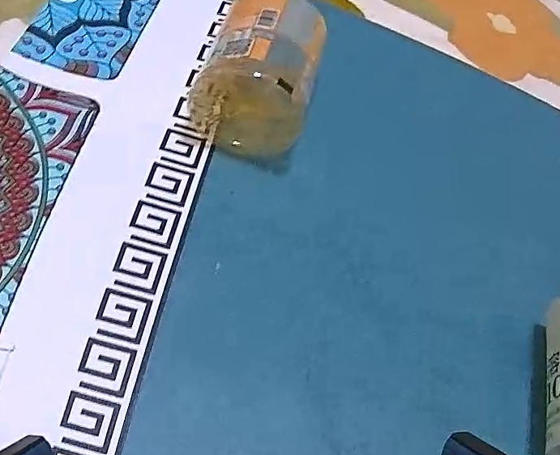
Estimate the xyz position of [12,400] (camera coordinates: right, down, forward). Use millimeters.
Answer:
(-109, 69, 222)

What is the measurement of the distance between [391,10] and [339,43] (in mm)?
415

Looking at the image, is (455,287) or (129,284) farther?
(455,287)

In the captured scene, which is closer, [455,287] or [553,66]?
[455,287]

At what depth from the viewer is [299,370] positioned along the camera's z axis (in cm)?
26.8

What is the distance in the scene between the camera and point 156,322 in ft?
0.852

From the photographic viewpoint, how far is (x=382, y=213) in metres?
0.330

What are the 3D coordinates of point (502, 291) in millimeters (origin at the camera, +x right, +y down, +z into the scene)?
(128, 34, 329)

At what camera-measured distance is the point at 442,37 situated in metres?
0.769

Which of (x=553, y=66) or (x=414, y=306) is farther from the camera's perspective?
(x=553, y=66)

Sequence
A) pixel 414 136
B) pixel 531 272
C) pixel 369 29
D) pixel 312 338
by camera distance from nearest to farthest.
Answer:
pixel 312 338, pixel 531 272, pixel 414 136, pixel 369 29

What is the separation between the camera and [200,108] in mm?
299

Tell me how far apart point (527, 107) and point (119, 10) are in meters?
0.302

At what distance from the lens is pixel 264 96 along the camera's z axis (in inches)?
11.16

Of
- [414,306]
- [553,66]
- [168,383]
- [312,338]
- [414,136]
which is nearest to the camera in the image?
[168,383]

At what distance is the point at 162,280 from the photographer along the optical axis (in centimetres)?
27.1

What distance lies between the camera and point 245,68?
277 millimetres

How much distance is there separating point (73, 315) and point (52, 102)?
12.5 cm

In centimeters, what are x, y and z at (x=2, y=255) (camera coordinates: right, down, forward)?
(-12.5, 1.0, 25.3)

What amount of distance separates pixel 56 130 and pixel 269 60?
115 millimetres

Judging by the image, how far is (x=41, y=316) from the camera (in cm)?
24.4

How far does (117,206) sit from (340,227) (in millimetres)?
115

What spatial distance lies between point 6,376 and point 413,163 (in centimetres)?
25.5
